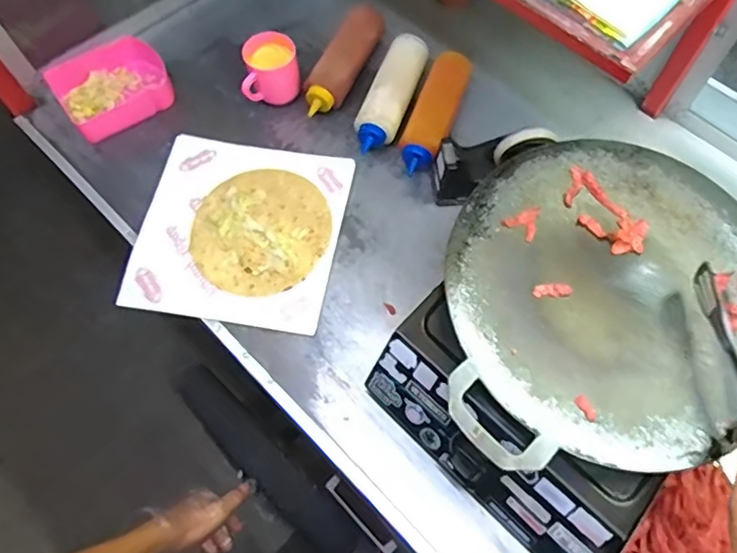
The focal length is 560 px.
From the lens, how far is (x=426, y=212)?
2.510ft

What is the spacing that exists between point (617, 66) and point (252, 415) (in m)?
1.150

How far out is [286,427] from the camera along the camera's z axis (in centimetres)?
137.0

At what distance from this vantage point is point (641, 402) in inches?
20.02

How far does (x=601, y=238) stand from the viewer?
0.579 metres

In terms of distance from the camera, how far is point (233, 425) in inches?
55.64

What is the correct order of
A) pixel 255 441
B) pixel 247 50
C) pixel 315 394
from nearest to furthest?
1. pixel 315 394
2. pixel 247 50
3. pixel 255 441

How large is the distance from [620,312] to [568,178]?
0.153 meters

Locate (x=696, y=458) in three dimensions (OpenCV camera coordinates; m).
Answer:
(0.285, 0.157, 0.486)

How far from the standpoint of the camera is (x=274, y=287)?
0.713m

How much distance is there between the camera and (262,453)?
1364 millimetres

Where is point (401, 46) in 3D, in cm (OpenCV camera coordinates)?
(4.9, -34.1, 80.8)

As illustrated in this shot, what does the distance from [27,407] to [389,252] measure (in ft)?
4.194

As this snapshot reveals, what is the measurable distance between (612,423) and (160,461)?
48.76 inches

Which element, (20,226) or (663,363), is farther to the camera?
(20,226)

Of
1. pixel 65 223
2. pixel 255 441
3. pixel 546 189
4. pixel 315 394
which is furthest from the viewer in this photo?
pixel 65 223

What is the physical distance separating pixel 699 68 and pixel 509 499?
0.613 metres

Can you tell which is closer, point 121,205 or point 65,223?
point 121,205

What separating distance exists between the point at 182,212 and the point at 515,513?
53.2 cm

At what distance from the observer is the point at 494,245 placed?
1.875ft

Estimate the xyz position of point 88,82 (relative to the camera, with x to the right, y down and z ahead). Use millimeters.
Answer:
(-397, -279, 817)

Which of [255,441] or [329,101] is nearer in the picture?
[329,101]

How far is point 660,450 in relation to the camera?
0.487m
